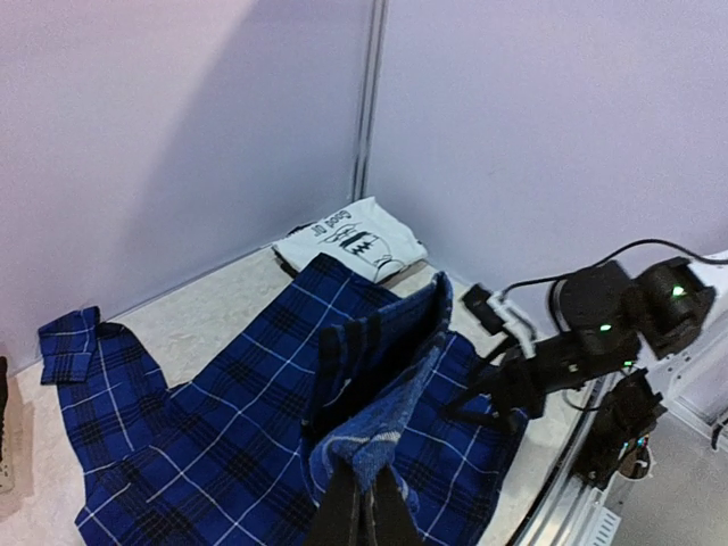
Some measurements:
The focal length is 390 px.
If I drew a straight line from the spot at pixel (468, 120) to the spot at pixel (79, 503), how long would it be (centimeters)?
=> 92.0
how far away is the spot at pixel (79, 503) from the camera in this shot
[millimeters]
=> 353
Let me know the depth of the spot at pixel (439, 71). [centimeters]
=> 71.3
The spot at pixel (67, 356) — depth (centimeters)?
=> 51.5
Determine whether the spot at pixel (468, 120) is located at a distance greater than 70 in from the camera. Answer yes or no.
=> no
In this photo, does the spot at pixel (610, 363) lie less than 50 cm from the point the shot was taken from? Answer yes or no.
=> yes
